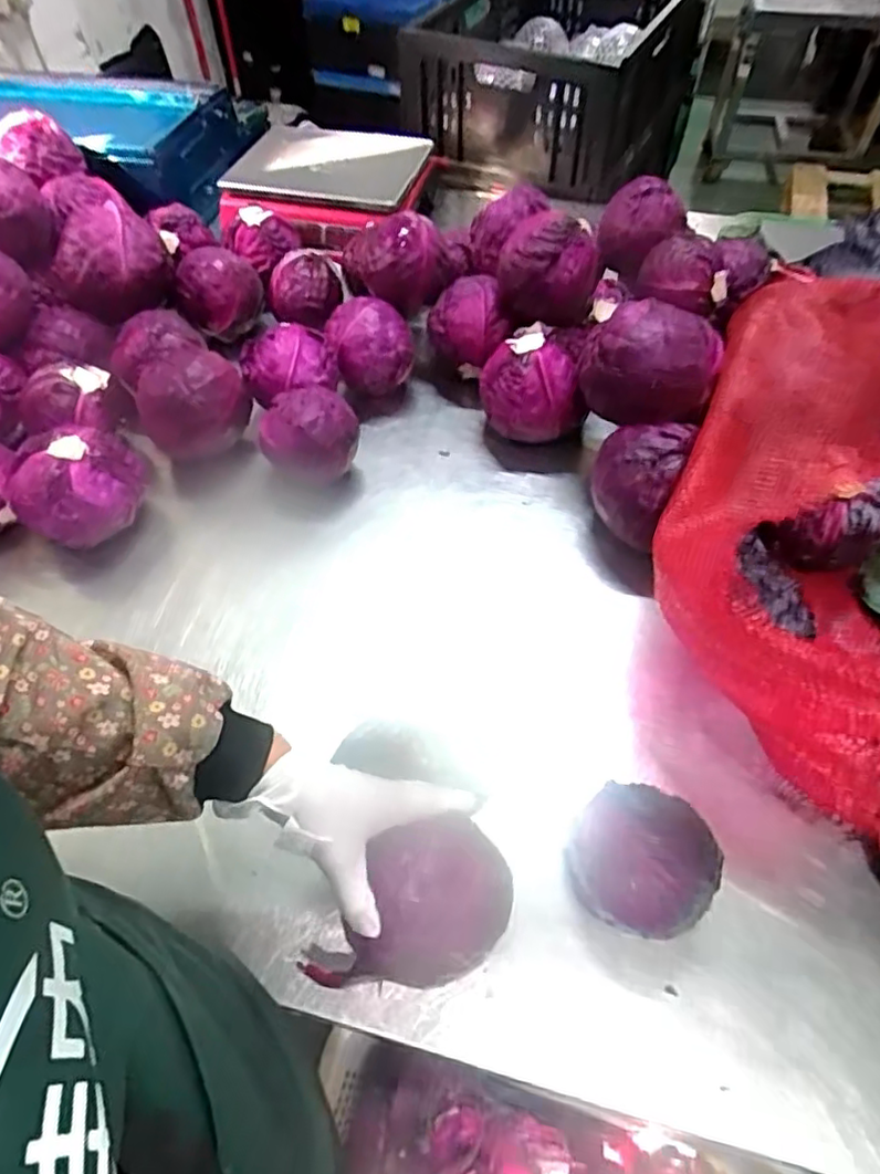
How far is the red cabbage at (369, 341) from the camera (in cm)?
90.3
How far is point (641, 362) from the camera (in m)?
0.676
